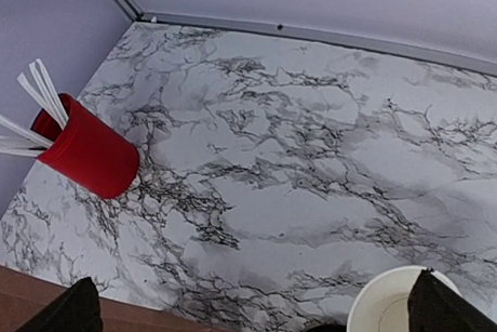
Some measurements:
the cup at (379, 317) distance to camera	23.4 centimeters.
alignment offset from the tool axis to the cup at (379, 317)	9.3 centimeters to the right, then 14.8 centimeters down.
